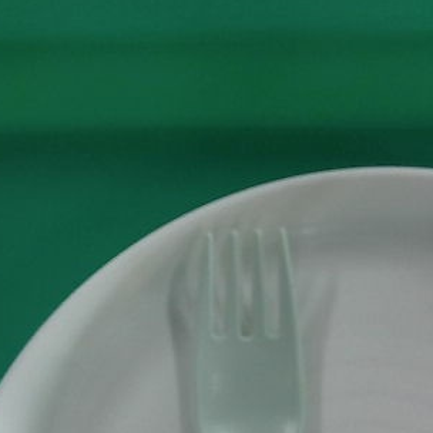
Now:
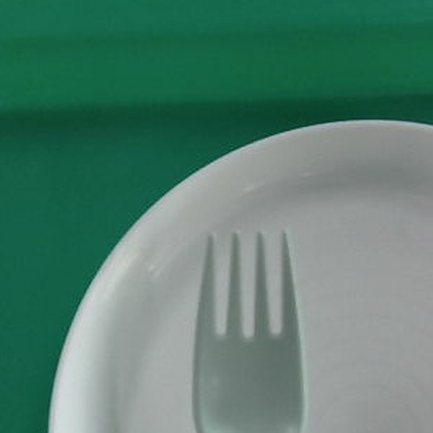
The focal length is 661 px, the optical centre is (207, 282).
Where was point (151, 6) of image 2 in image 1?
[31, 1]
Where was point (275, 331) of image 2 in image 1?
moved
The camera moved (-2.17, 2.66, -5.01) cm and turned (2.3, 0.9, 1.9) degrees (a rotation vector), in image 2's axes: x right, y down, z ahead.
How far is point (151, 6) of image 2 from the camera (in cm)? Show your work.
Match in image 1: (31, 1)
Lens distortion: small
Corrected for the turn = (31, 1) rotated by (-2.3, -0.9, -1.9) degrees = (14, 37)
Disparity in x = 14 − 151 = -137 px
Pixels from centre = 14 − 207 = -193 px
Depth = (focal length × move right − pixels from centre × move ahead) ÷ disparity = (661 × (-2.17) − (-193) × (-5.01)) ÷ (-137) = (-1434.37 − 966.93) ÷ (-137) = -2401.3 ÷ (-137) = 17.5 cm
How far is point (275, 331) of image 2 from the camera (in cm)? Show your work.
Match in image 1: it moved, so can't triangulate
Estimated depth ≈ 19.1 cm
